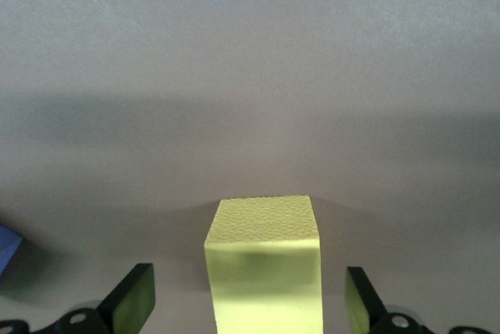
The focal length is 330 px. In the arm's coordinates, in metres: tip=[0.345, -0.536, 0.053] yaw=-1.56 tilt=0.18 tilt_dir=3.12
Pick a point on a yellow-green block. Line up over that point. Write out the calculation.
Yellow-green block: at (266, 267)
Going straight down, the gripper lands at: (250, 279)
Error right in the image ≈ 0.009 m
Error up in the image ≈ 0.007 m
Image right, in the arm's axes = (cos(yaw), sin(yaw)) = (cos(-1.56), sin(-1.56)) = (0.011, -1.000)
Image up, in the arm's axes = (-sin(yaw), cos(yaw)) = (1.000, 0.011)
Move = error right · image right + error up · image up = 0.009 · (0.011, -1.000) + 0.007 · (1.000, 0.011) = (0.007, -0.009) m
New position = tip + move = (0.345, -0.536) + (0.007, -0.009) = (0.352, -0.545) m
Length of the move = √(0.007² + (-0.009)²) = 0.011 m
Lined up to begin with (within 0.02 m)? 0.011 < 0.02, so yes
